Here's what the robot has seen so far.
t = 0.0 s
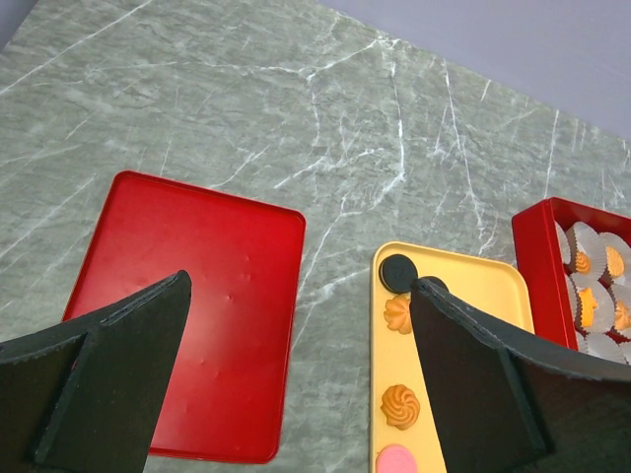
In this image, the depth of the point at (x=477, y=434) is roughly 0.089 meters.
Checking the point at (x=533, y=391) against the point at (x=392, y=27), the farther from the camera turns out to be the point at (x=392, y=27).
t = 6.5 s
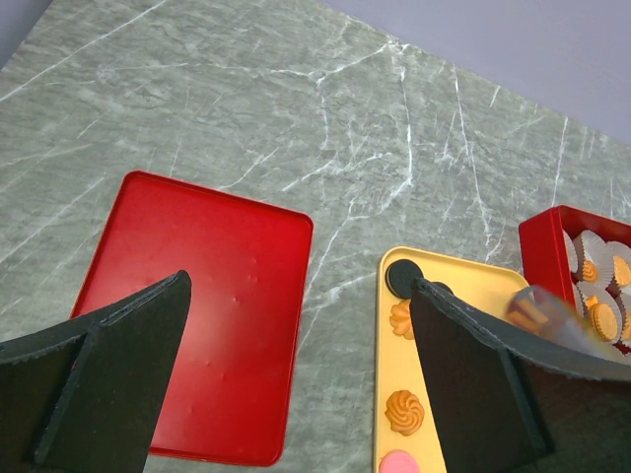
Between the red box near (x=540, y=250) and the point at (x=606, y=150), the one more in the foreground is the red box near (x=540, y=250).
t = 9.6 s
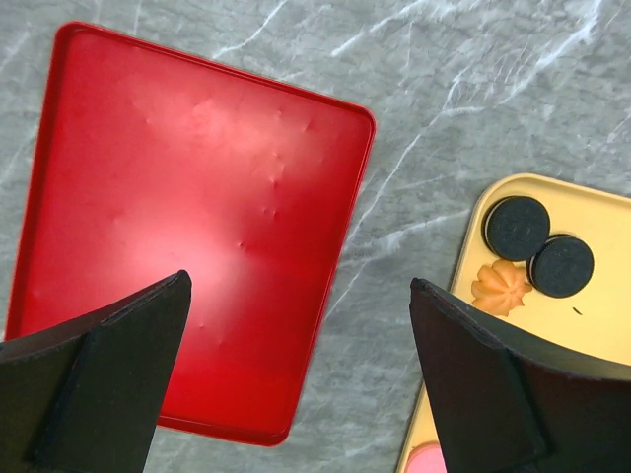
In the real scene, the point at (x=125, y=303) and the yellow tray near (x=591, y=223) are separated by 0.312 meters, point to point.
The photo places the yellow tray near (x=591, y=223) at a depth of 0.282 meters.
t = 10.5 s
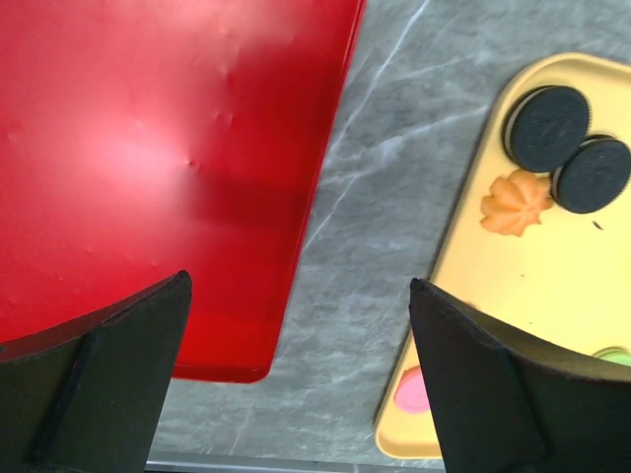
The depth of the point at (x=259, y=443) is 0.302 meters.
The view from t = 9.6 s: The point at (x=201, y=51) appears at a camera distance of 0.240 meters.
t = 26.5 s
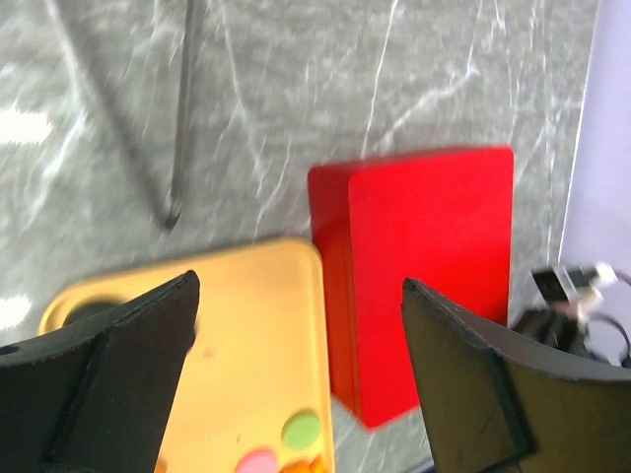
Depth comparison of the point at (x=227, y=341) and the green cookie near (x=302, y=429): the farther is the green cookie near (x=302, y=429).
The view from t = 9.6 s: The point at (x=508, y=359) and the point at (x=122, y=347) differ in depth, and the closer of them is the point at (x=508, y=359).
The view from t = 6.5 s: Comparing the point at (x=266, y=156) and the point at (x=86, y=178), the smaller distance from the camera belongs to the point at (x=86, y=178).
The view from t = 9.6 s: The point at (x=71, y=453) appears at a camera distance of 0.079 meters.
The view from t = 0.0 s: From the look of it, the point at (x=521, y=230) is 0.527 meters from the camera.
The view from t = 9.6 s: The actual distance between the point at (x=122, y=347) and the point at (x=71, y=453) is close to 0.025 meters.
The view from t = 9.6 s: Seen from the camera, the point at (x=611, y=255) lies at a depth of 0.288 meters.
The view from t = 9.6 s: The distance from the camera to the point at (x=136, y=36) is 0.235 meters.
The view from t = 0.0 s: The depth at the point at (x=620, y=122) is 0.702 meters.
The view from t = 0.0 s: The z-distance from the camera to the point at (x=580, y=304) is 0.498 meters.
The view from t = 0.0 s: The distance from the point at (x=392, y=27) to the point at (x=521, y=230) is 0.368 meters.
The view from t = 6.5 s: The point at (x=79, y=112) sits 0.398 meters from the camera.
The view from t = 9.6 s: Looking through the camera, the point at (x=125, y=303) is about 0.108 meters away.
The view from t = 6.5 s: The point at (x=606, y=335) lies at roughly 0.488 meters from the camera.
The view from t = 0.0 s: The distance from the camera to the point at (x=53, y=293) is 0.332 meters.
